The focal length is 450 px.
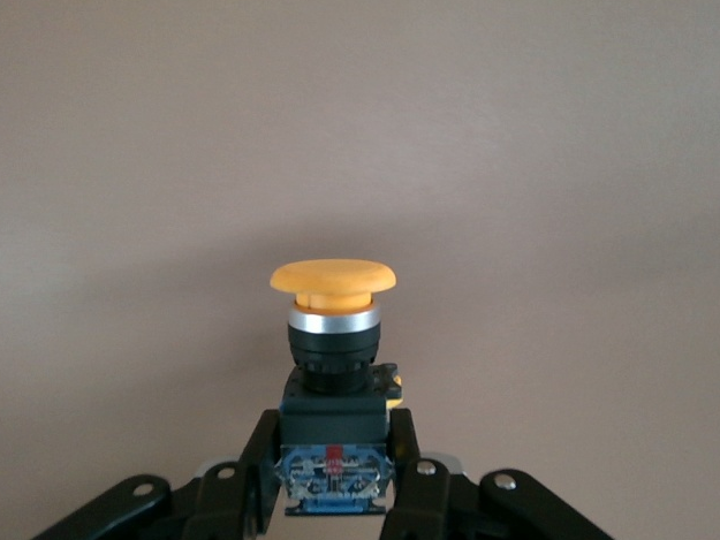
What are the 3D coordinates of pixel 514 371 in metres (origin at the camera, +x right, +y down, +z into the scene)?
(0.124, 0.082, 0.357)

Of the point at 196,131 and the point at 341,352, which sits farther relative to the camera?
the point at 196,131

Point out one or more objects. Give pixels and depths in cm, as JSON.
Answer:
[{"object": "button", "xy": [332, 337], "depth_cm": 13.7}]

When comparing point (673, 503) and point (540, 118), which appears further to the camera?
point (673, 503)

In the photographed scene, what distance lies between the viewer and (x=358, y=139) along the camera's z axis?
0.330 meters

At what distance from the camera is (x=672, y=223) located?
0.339 metres

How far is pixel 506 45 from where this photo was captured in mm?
319

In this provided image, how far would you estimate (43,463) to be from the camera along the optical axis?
0.371m

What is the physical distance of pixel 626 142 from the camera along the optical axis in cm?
33.0

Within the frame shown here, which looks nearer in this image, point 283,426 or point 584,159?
point 283,426

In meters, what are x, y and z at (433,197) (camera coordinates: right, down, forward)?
(0.056, -0.055, 0.336)

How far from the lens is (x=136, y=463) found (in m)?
0.370

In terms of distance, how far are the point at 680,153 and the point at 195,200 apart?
36.8 centimetres

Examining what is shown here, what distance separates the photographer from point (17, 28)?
319mm

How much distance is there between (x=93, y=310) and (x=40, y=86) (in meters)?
0.169

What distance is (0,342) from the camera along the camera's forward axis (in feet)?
1.165

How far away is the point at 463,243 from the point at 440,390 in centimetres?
12.0

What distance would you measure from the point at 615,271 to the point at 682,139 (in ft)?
0.357
